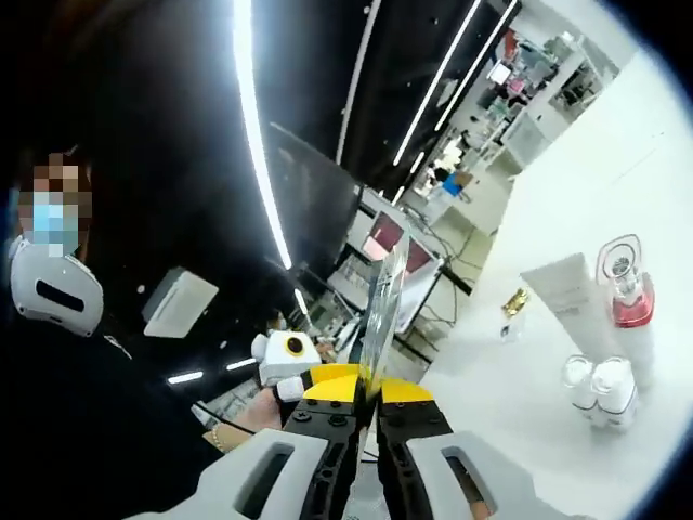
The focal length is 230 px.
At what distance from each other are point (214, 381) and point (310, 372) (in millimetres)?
6076

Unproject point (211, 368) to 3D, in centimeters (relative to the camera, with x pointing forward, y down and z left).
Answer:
(415.2, 229.6, 348.9)

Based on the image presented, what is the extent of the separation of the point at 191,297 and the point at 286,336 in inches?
113.41

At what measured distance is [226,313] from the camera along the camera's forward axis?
3815mm

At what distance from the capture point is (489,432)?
226mm

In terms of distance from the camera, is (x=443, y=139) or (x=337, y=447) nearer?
(x=337, y=447)

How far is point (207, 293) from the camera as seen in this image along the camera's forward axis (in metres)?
2.59

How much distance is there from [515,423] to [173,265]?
10.052ft

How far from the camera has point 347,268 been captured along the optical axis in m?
5.67

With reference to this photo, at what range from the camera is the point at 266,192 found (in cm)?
233.8

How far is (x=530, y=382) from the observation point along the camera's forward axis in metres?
0.23

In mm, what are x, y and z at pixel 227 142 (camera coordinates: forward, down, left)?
(1720, -1269, 1317)

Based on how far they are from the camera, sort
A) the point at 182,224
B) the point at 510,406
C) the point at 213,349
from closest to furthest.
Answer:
the point at 510,406
the point at 182,224
the point at 213,349

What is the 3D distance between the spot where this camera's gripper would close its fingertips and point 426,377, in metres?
0.48

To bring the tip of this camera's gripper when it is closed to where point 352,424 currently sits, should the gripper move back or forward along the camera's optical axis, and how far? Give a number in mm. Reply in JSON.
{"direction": "back", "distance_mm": 62}

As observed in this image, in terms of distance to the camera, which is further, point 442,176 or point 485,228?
point 442,176

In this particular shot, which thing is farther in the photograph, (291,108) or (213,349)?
(213,349)

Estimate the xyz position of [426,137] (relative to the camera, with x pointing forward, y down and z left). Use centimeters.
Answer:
(487.0, -334.7, -162.8)

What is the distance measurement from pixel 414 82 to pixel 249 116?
11.482 ft

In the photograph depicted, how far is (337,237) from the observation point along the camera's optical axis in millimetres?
852

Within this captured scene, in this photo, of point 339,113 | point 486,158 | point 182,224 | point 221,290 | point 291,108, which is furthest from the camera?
point 221,290

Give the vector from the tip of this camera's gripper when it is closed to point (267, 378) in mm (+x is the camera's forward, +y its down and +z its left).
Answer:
(111, 75, 124)

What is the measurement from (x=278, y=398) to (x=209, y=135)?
7.465 ft

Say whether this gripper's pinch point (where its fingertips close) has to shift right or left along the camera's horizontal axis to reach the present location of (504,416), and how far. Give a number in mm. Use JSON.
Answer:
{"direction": "right", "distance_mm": 192}

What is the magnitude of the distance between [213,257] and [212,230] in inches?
18.75

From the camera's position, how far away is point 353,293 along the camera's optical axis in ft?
18.33

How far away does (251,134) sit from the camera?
156.7 cm
